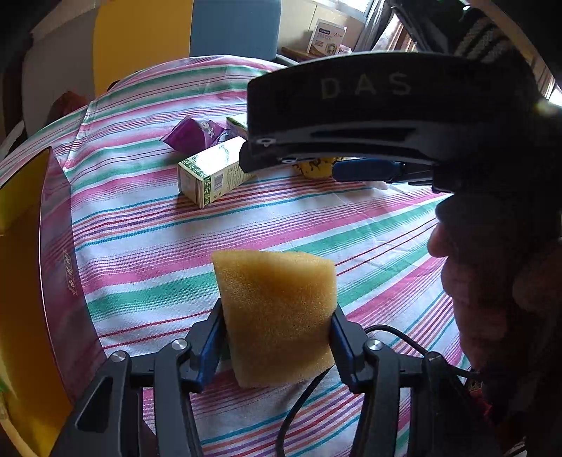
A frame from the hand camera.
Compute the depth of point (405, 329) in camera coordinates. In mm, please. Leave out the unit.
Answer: 144
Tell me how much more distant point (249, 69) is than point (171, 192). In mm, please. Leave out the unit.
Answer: 131
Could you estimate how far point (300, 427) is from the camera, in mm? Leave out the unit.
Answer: 94
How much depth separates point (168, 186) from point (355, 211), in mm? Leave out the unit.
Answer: 37
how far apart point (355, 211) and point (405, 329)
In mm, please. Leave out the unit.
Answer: 125
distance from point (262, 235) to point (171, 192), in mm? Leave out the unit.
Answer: 89
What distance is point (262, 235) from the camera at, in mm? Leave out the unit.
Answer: 166
